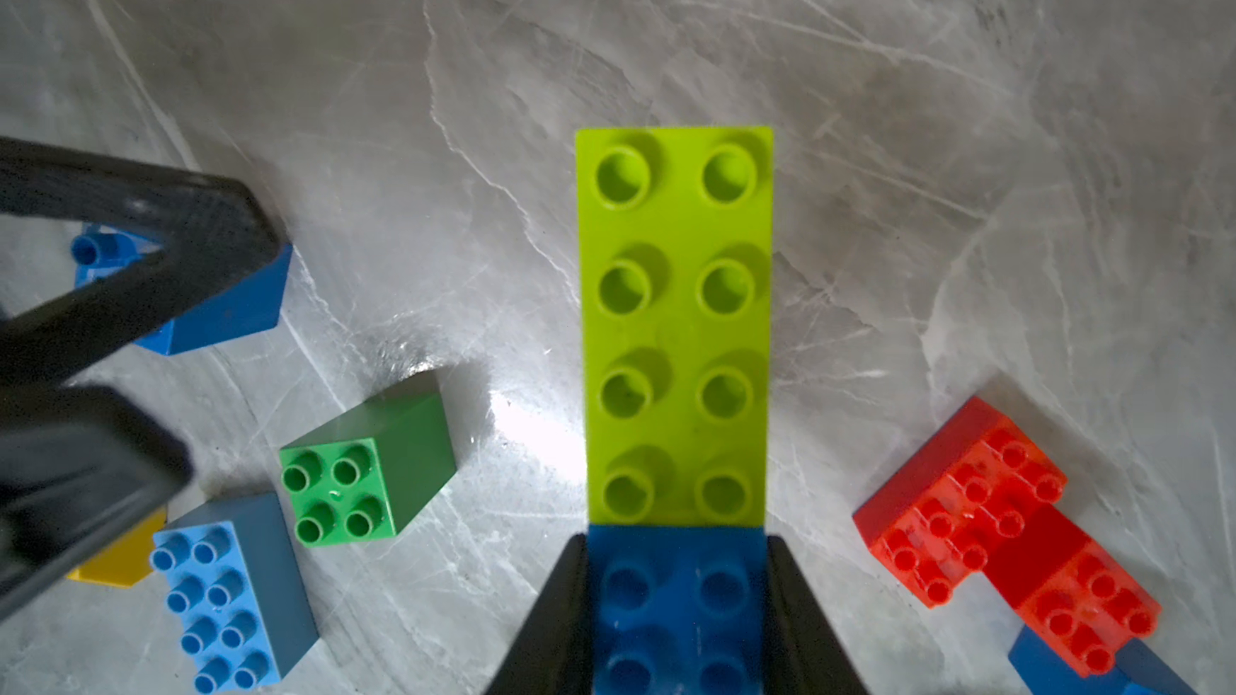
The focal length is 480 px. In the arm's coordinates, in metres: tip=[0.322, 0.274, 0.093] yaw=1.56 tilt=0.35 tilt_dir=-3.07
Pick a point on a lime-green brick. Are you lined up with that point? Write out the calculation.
Lime-green brick: pixel (672, 188)
Going straight down, the gripper lands at: (680, 564)
Gap right in the picture ≈ -0.001 m
Gap up in the picture ≈ 0.067 m
Picture right, in the arm's axes = (cos(yaw), sin(yaw)) = (cos(1.56), sin(1.56)) = (0.011, 1.000)
Picture up, in the arm's axes = (-sin(yaw), cos(yaw)) = (-1.000, 0.011)
Move = gap right * picture right + gap up * picture up = -0.001 * (0.011, 1.000) + 0.067 * (-1.000, 0.011) = (-0.067, 0.000) m
New position = tip + move = (0.322, 0.274) + (-0.067, 0.000) = (0.255, 0.274) m
Length of the move = sqrt((-0.067)^2 + 0.000^2) = 0.067 m
Lined up (within 0.02 m)? 0.067 >= 0.02, so no
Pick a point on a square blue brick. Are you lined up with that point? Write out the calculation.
Square blue brick: pixel (1140, 689)
Going straight down, the gripper lands at: (680, 564)
Gap right in the picture ≈ 0.143 m
Gap up in the picture ≈ -0.071 m
Picture right, in the arm's axes = (cos(yaw), sin(yaw)) = (cos(1.56), sin(1.56)) = (0.011, 1.000)
Picture up, in the arm's axes = (-sin(yaw), cos(yaw)) = (-1.000, 0.011)
Move = gap right * picture right + gap up * picture up = 0.143 * (0.011, 1.000) + (-0.071) * (-1.000, 0.011) = (0.073, 0.142) m
New position = tip + move = (0.322, 0.274) + (0.073, 0.142) = (0.395, 0.416) m
Length of the move = sqrt(0.073^2 + 0.142^2) = 0.160 m
Lined up (within 0.02 m)? 0.160 >= 0.02, so no
